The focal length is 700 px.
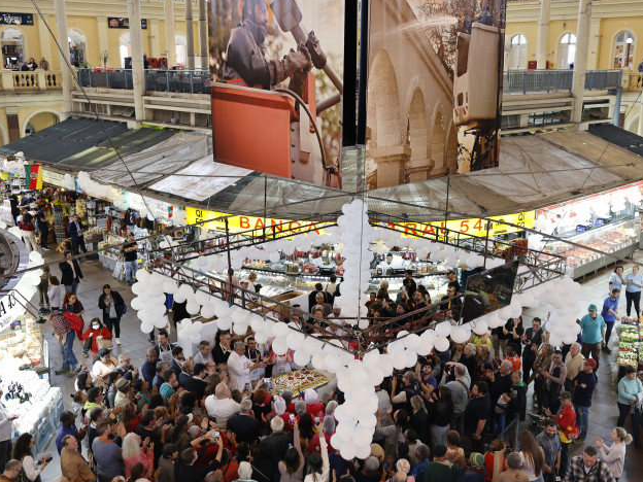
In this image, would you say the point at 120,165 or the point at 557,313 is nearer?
the point at 557,313

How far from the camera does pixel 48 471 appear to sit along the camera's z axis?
29.6 feet

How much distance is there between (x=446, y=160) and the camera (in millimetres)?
9528

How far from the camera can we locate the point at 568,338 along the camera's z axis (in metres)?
8.92

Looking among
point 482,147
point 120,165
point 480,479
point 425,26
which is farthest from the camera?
point 120,165

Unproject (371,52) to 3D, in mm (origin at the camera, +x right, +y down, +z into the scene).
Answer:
(577, -2176, 8047)

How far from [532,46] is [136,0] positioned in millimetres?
20413

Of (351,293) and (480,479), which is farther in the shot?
(351,293)

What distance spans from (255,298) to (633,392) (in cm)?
536

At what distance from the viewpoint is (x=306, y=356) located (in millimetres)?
6914

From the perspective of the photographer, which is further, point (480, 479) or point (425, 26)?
point (425, 26)

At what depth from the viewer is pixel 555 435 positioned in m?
7.82

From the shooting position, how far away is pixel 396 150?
883 centimetres

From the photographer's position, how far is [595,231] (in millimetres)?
18205

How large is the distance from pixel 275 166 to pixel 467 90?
283 centimetres

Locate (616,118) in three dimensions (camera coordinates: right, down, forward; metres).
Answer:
(9.32, -3.86, 21.87)

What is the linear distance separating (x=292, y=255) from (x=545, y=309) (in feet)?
18.5

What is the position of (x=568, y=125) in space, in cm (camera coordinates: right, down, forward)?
(699, -328, 1964)

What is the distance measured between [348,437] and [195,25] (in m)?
35.1

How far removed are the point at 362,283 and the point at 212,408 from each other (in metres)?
2.56

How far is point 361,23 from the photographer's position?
8056mm

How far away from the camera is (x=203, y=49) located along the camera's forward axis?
26014mm

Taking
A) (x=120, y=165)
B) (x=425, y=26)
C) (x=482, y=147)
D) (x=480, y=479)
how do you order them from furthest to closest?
(x=120, y=165) → (x=482, y=147) → (x=425, y=26) → (x=480, y=479)
